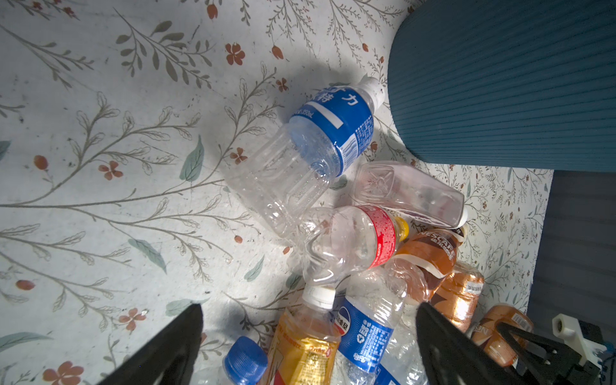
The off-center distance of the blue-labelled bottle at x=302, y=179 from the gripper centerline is 0.2 centimetres left.
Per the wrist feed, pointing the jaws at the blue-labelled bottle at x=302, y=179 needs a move up.
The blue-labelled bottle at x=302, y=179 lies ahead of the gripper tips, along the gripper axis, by 8.1 centimetres.
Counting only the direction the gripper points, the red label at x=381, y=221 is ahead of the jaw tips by 11.4 centimetres.
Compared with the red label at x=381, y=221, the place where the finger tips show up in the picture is lower.
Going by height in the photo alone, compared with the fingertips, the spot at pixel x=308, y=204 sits higher.
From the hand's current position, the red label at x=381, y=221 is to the right.
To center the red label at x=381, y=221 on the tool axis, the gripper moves 7.3 centimetres right and 2.9 centimetres down.
